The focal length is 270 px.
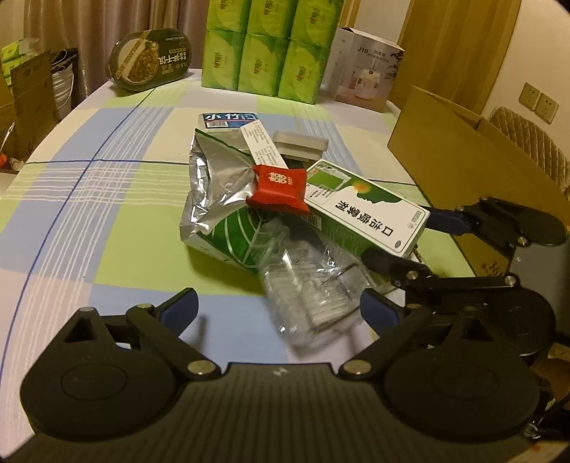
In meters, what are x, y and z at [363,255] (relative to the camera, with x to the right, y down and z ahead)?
(0.059, 0.021, 0.183)

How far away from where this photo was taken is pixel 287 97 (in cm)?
50.4

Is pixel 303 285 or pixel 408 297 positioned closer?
pixel 408 297

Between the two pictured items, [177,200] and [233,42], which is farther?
[233,42]

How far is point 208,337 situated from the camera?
0.529 feet

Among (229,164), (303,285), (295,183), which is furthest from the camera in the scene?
(229,164)

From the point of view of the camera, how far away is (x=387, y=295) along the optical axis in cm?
21.2

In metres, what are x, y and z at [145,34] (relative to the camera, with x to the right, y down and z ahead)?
(-0.265, -0.376, 0.370)

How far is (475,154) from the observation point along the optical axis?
24.9cm

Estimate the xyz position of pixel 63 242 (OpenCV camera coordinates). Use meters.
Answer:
(-0.195, 0.014, 0.181)

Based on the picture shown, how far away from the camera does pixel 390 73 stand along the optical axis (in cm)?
51.1

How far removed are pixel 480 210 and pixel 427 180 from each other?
0.196 m

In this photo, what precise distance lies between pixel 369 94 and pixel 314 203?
49.8cm

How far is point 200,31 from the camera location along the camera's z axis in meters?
1.082

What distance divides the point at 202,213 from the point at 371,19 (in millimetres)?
958

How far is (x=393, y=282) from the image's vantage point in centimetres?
15.5

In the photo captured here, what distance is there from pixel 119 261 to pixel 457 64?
40.26 inches

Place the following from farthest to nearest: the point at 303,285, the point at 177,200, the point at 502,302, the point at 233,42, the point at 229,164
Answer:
1. the point at 233,42
2. the point at 177,200
3. the point at 229,164
4. the point at 303,285
5. the point at 502,302

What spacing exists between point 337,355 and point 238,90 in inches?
20.09

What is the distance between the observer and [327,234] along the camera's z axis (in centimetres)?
20.1

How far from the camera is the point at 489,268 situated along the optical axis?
230 millimetres

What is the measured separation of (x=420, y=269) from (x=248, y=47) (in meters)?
0.489

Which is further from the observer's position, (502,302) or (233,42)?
(233,42)
